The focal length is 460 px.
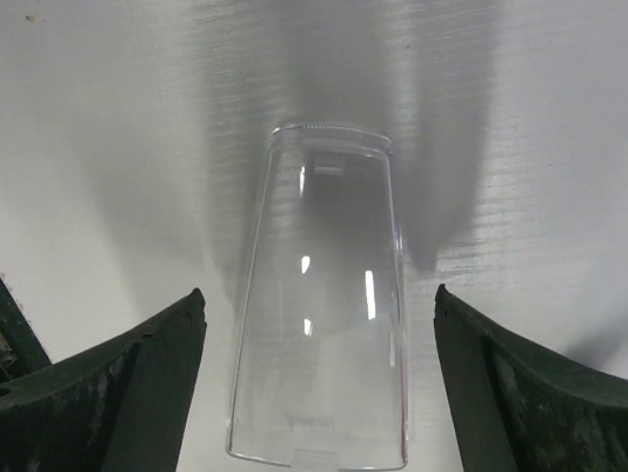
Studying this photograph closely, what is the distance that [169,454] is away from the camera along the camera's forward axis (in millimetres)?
117

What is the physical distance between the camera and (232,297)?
17.4 centimetres

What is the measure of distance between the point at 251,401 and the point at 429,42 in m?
0.160

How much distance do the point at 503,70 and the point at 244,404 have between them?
167 millimetres

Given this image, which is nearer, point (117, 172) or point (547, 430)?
point (547, 430)

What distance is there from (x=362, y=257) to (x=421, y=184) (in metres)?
0.033

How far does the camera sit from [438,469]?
0.711 feet

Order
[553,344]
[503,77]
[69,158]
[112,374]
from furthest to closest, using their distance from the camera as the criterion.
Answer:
1. [553,344]
2. [69,158]
3. [503,77]
4. [112,374]

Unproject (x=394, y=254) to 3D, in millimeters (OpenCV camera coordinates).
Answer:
(28, 6, 158)

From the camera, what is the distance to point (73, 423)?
7.6 cm

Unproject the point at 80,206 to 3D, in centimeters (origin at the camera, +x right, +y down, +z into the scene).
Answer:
(-8.0, -1.0, 16.1)

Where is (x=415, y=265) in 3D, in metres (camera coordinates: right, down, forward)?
(0.036, 0.010, 0.160)

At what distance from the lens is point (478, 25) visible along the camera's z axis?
0.393 ft

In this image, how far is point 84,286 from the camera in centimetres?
17.9

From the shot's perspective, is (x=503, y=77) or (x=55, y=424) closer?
(x=55, y=424)

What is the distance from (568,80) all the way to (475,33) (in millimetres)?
30

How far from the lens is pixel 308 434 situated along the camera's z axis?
0.212 meters

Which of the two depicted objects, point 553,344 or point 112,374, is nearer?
point 112,374

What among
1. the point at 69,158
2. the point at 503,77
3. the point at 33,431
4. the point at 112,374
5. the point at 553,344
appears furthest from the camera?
the point at 553,344

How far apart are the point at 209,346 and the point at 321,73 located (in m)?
0.116

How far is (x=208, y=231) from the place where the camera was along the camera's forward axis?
161mm

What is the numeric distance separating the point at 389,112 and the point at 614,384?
90 millimetres

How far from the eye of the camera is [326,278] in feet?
0.544
